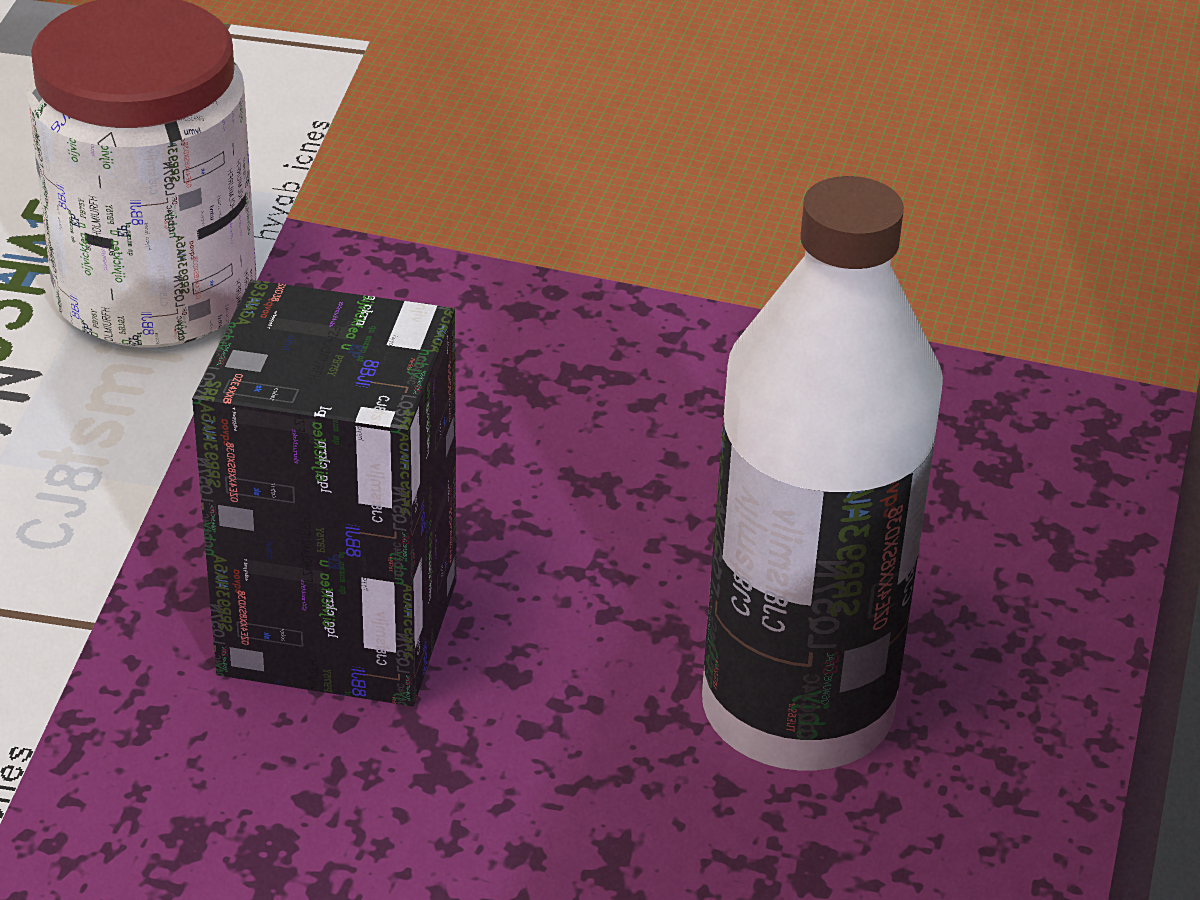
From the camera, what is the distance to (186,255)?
1042 millimetres

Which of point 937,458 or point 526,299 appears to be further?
point 526,299

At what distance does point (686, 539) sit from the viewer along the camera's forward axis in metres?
0.994

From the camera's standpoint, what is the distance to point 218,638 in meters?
0.919

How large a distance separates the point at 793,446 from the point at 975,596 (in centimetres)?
18.4

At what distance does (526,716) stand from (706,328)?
234mm

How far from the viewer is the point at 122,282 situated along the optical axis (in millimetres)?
1044

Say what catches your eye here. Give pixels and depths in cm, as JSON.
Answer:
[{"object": "bottle", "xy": [821, 494], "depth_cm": 82.6}, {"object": "box", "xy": [329, 489], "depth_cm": 86.5}]

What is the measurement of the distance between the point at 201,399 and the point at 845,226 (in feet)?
0.707

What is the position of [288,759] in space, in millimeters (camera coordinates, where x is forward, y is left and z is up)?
(903, 106, -105)

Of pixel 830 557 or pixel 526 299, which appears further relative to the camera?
pixel 526 299

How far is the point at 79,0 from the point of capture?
2.628 metres

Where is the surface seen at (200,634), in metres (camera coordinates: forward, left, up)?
(0.948, 0.142, -0.066)

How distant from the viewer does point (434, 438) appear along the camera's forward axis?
0.889 meters

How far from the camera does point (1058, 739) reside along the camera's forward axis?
3.022ft

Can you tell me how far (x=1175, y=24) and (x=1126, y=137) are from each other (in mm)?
222

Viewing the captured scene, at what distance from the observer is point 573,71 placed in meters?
2.556

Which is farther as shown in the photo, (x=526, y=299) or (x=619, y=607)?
(x=526, y=299)
